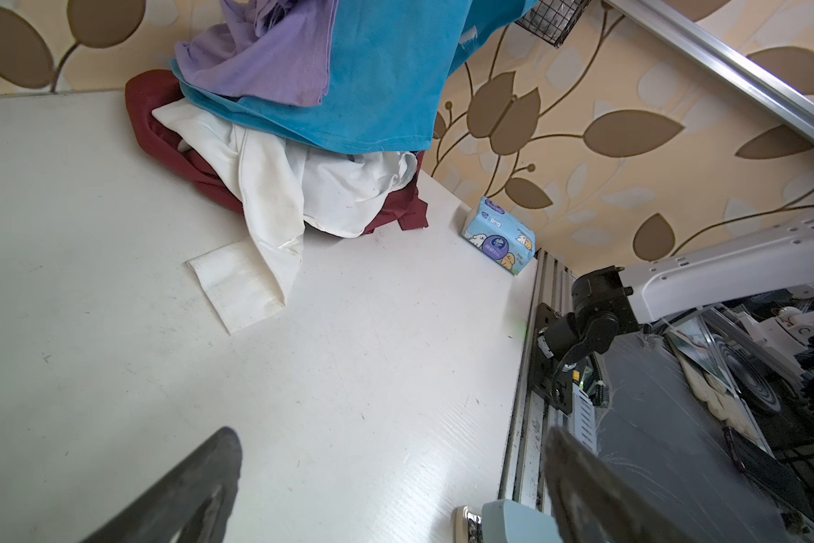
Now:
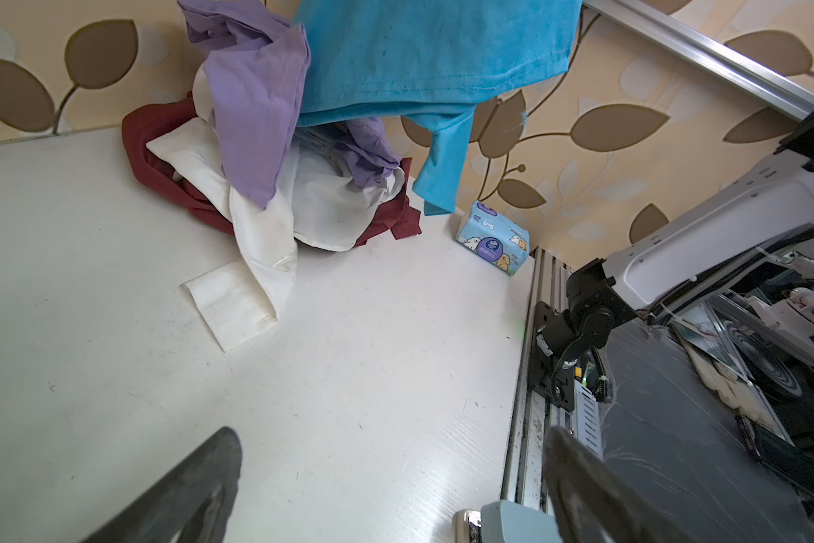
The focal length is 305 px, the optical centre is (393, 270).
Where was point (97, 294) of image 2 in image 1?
[96, 264]
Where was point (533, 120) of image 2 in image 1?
[547, 120]
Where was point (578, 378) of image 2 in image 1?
[576, 381]
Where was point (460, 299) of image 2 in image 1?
[464, 295]
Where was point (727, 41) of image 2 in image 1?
[749, 54]
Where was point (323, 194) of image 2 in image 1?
[333, 178]
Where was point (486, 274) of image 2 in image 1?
[490, 273]
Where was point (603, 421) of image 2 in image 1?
[599, 425]
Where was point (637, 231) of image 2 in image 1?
[641, 240]
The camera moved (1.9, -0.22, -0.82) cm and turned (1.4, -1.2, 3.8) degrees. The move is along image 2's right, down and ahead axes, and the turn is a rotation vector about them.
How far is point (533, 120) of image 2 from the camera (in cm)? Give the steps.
Same point in image 1: (547, 120)
Lens distortion: small, but non-square pixels can throw off triangulation
Depth ≈ 63.9 cm
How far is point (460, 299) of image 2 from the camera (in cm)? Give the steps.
Same point in image 1: (464, 295)
Lens distortion: small
With the camera's turn undone = (464, 295) rotated by (-1.4, 1.2, -3.8) degrees = (473, 298)
Disparity in x = 473 − 460 = 13 px
Pixels from centre = 473 − 393 = 80 px
Depth = (focal length × move right − pixels from centre × move ahead) / disparity = (305 × 1.9 − 80 × (-0.82)) / 13 = (579.5 − (-65.6)) / 13 = 645.1 / 13 = 49.6 cm
